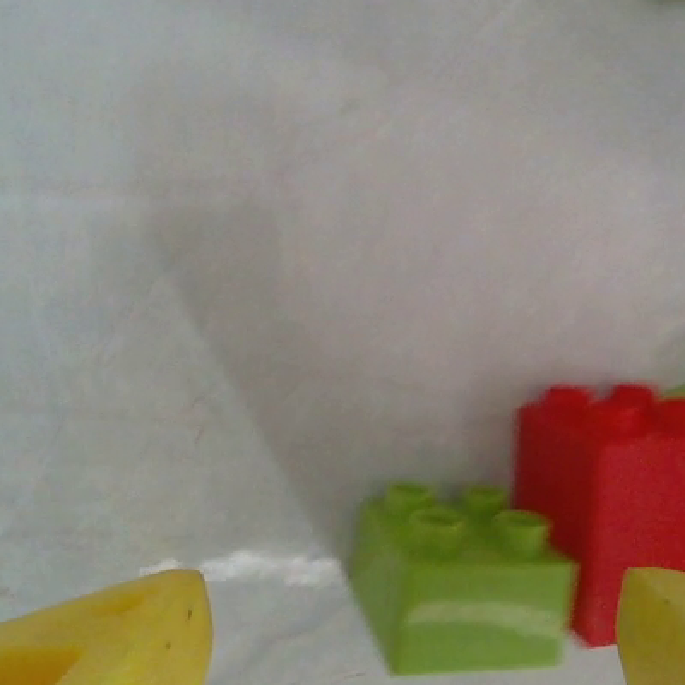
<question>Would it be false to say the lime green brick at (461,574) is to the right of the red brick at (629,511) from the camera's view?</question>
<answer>Yes.</answer>
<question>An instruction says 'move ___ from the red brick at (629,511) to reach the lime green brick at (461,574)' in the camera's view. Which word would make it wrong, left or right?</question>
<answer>Right.</answer>
